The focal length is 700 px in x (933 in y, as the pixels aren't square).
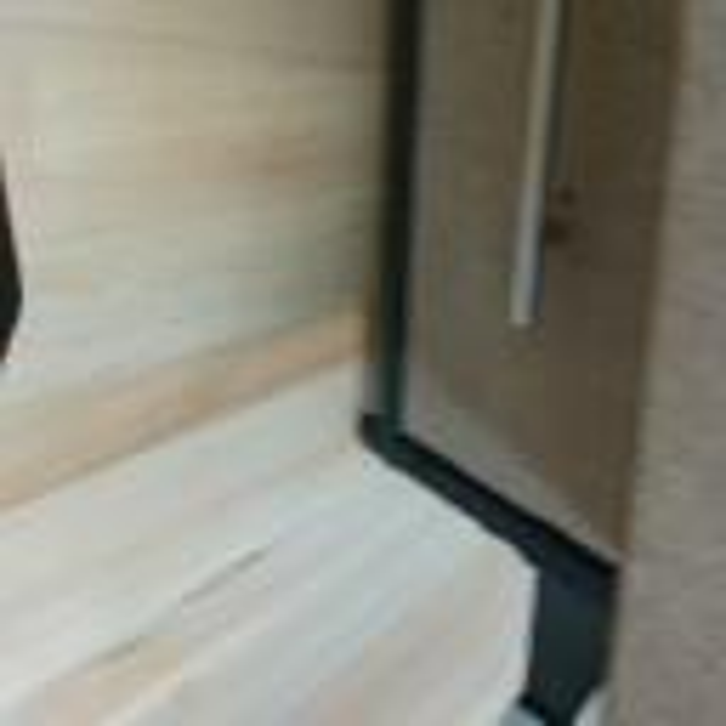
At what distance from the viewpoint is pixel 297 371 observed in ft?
1.476

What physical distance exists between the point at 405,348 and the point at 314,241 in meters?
0.094

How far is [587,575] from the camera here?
1.414 ft

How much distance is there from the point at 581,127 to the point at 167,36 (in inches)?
9.03

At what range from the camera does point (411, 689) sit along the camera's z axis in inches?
24.85

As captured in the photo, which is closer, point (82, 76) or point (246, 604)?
point (82, 76)

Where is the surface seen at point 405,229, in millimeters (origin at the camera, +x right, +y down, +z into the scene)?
(28, -67, 478)

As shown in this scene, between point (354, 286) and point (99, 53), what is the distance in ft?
0.677

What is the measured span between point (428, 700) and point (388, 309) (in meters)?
0.315

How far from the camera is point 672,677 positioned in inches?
15.19

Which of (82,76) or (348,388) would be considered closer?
(82,76)

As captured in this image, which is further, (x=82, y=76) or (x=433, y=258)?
(x=433, y=258)

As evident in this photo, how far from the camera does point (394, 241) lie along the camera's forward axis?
0.483 meters

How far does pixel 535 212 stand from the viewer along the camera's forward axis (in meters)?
0.410

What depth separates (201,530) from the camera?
0.412 meters

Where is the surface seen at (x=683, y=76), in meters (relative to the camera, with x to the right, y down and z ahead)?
(0.157, -0.105, 0.347)

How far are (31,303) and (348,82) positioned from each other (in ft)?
0.711

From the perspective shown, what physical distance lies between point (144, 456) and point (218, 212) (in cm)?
10.5

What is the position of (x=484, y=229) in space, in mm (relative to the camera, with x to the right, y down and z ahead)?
(77, -63, 447)

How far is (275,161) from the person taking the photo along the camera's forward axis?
1.326 feet

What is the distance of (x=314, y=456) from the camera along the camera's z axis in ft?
1.565
